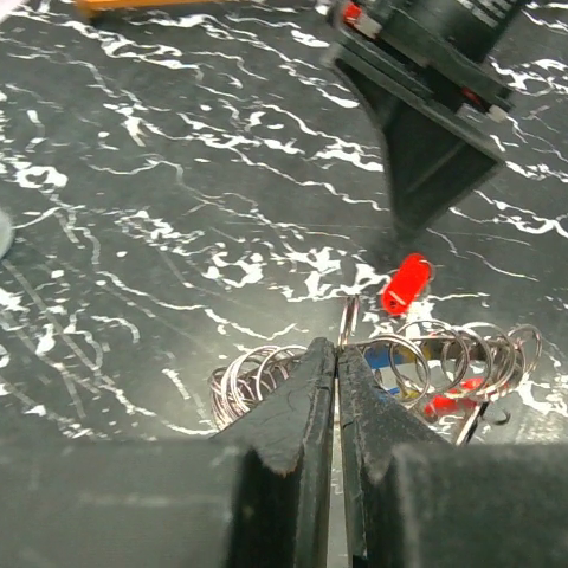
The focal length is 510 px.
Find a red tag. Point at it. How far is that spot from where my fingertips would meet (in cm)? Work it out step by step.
Where the fingertips would meet: at (335, 350), depth: about 14.9 cm
Red tag: at (410, 281), depth: about 35.4 cm
Ahead = object depth - fingertip depth = 35.4 - 14.9 = 20.5 cm
Right of the fingertips: about 4.8 cm
Down from the fingertips: about -2.3 cm
Distance = sqrt(ahead^2 + right^2 + down^2) = sqrt(20.5^2 + 4.8^2 + (-2.3)^2) = 21.2 cm
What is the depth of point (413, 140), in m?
0.258
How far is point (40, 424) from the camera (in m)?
0.332
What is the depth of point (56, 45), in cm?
49.2
